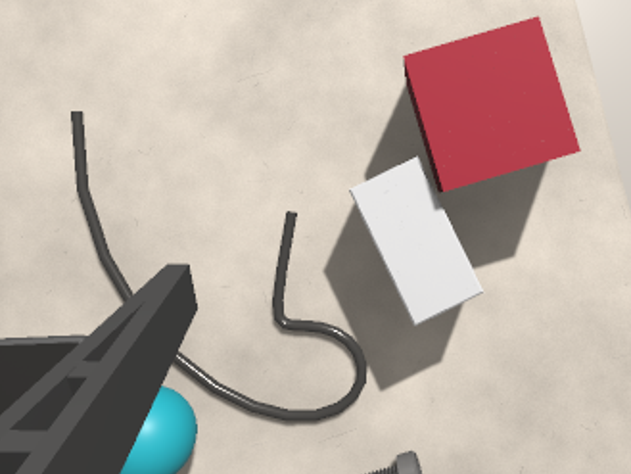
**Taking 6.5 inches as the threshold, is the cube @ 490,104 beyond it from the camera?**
Yes.

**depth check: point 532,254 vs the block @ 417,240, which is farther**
Point 532,254.

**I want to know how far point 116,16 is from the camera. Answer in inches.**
12.1 inches.

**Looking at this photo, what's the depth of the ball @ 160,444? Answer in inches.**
10.8 inches.

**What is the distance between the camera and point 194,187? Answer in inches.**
12.0 inches.

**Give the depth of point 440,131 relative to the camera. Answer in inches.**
9.0 inches.

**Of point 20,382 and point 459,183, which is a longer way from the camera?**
Point 20,382.

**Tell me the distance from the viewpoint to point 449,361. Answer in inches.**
11.4 inches.

